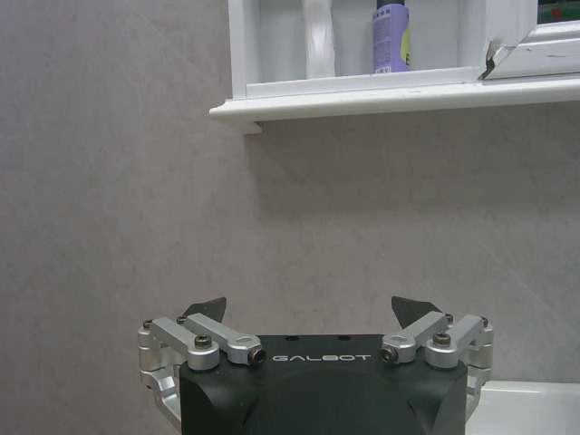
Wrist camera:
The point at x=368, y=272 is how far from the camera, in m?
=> Roughly 0.516 metres.
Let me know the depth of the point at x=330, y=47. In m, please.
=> Roughly 0.428 metres.
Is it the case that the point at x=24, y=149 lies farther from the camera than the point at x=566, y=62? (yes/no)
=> Yes.
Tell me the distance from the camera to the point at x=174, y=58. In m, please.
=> Roughly 0.539 metres.
